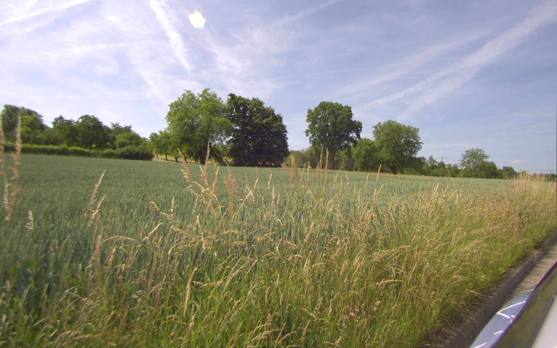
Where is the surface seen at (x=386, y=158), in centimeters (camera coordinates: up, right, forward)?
(298, 2905, 7514)

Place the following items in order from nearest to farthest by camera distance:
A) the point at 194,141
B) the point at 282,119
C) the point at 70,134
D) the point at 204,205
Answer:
1. the point at 204,205
2. the point at 194,141
3. the point at 282,119
4. the point at 70,134

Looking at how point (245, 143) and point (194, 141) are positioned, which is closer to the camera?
point (194, 141)

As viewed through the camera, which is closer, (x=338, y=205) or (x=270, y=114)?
(x=338, y=205)

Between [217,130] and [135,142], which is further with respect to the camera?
[135,142]

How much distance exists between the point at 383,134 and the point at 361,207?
78.8 meters

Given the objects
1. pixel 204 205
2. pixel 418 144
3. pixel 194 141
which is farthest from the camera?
pixel 418 144

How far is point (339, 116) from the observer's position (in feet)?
249

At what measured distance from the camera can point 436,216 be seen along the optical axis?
5.19 metres

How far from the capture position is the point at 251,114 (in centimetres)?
5043

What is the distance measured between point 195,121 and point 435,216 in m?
45.0

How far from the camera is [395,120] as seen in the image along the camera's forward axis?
78967 millimetres

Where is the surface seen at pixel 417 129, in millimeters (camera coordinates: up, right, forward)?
(10603, 38314, 77575)

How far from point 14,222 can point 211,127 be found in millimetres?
44732

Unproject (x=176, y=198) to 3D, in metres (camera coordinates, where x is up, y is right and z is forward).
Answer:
(-0.43, -1.58, 4.60)

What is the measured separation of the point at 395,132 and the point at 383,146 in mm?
4448

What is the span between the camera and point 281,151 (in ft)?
175

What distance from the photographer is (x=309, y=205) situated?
5360mm

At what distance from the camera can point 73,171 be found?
37.2 feet

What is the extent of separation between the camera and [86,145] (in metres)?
65.5

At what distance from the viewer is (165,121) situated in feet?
152

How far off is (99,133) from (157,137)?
3048cm

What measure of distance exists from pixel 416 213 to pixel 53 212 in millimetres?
5406
